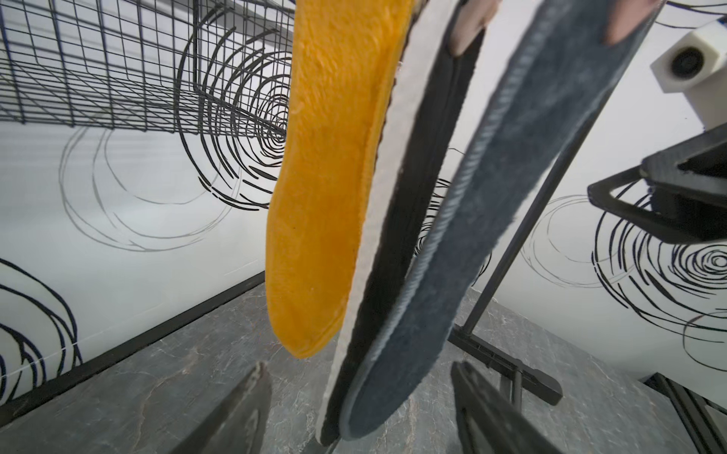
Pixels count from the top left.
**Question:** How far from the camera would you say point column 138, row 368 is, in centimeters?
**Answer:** 29.9 centimeters.

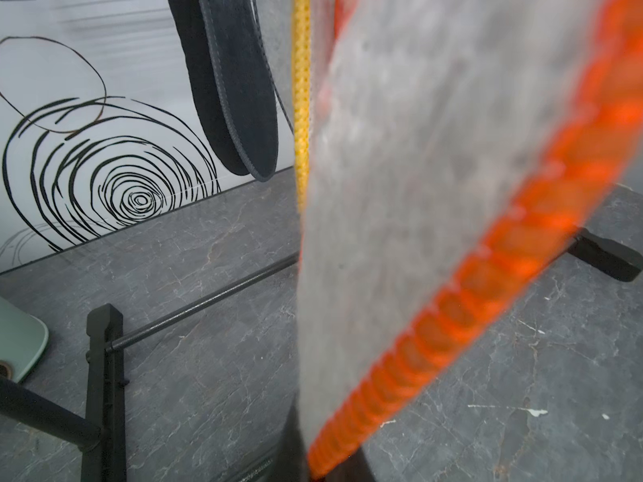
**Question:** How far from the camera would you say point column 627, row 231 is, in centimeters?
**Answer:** 38.6 centimeters.

